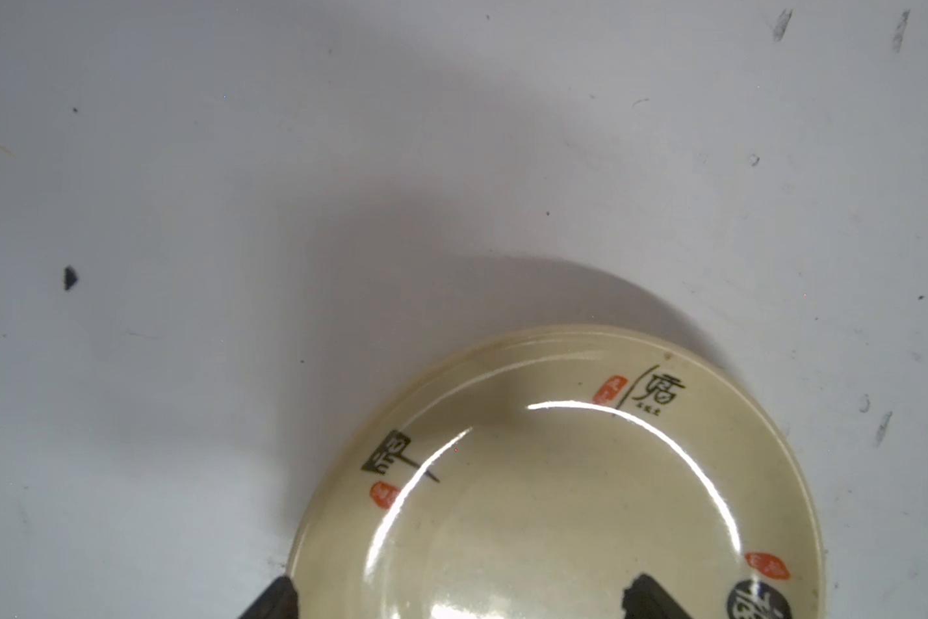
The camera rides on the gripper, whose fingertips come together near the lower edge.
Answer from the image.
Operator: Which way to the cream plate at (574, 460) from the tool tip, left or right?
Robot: Right
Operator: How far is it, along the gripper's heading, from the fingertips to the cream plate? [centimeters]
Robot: Roughly 4.3 centimetres
